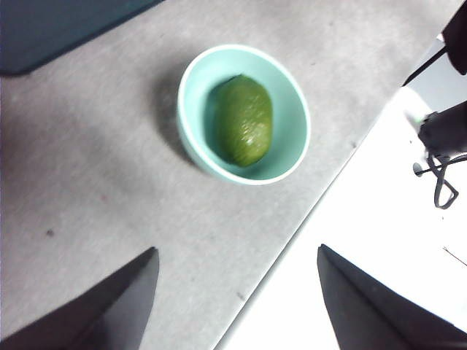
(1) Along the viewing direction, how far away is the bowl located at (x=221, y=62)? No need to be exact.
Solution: 0.29m
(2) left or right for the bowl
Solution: left
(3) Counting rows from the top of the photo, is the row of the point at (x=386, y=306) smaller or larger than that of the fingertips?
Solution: larger
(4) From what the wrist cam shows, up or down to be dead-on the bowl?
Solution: up
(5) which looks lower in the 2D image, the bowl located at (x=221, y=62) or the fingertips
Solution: the fingertips
